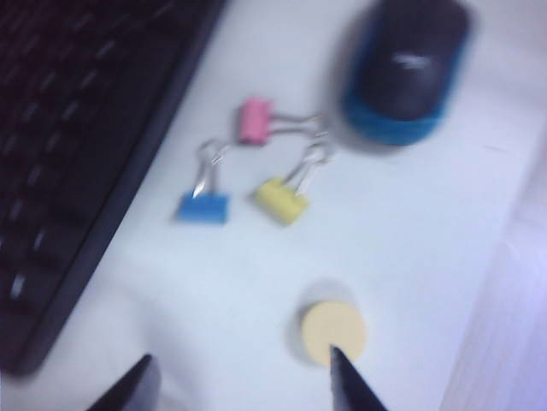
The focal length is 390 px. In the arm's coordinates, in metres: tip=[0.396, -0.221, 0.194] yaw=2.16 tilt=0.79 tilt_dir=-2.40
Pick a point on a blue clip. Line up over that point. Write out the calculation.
Blue clip: pixel (202, 205)
Spot straight below the gripper: (292, 337)
Error right in the picture ≈ -0.050 m
Error up in the picture ≈ 0.069 m
Picture right, in the arm's axes = (cos(yaw), sin(yaw)) = (cos(2.16), sin(2.16)) = (-0.556, 0.831)
Picture up, in the arm's axes = (-sin(yaw), cos(yaw)) = (-0.831, -0.556)
Move = error right × picture right + error up × picture up = -0.050 × (-0.556, 0.831) + 0.069 × (-0.831, -0.556) = (-0.030, -0.080) m
Target = tip + move = (0.396, -0.221) + (-0.030, -0.080) = (0.366, -0.301) m
Length of the move = √((-0.030)² + (-0.080)²) = 0.085 m
Lined up before moving (within 0.02 m)? 0.085 ≥ 0.02, so no
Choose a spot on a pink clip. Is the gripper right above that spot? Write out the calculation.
Pink clip: pixel (253, 130)
Spot straight below the gripper: (292, 337)
Error right in the picture ≈ -0.023 m
Error up in the picture ≈ 0.113 m
Picture right, in the arm's axes = (cos(yaw), sin(yaw)) = (cos(2.16), sin(2.16)) = (-0.556, 0.831)
Picture up, in the arm's axes = (-sin(yaw), cos(yaw)) = (-0.831, -0.556)
Move = error right × picture right + error up × picture up = -0.023 × (-0.556, 0.831) + 0.113 × (-0.831, -0.556) = (-0.081, -0.082) m
Target = tip + move = (0.396, -0.221) + (-0.081, -0.082) = (0.315, -0.303) m
Length of the move = √((-0.081)² + (-0.082)²) = 0.115 m
Lined up (within 0.02 m)? 0.115 ≥ 0.02, so no
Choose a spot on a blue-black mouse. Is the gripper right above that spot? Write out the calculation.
Blue-black mouse: pixel (407, 63)
Spot straight below the gripper: (292, 337)
Error right in the picture ≈ 0.059 m
Error up in the picture ≈ 0.131 m
Picture right, in the arm's axes = (cos(yaw), sin(yaw)) = (cos(2.16), sin(2.16)) = (-0.556, 0.831)
Picture up, in the arm's axes = (-sin(yaw), cos(yaw)) = (-0.831, -0.556)
Move = error right × picture right + error up × picture up = 0.059 × (-0.556, 0.831) + 0.131 × (-0.831, -0.556) = (-0.142, -0.024) m
Target = tip + move = (0.396, -0.221) + (-0.142, -0.024) = (0.254, -0.245) m
Length of the move = √((-0.142)² + (-0.024)²) = 0.144 m
Lined up (within 0.02 m)? 0.144 ≥ 0.02, so no
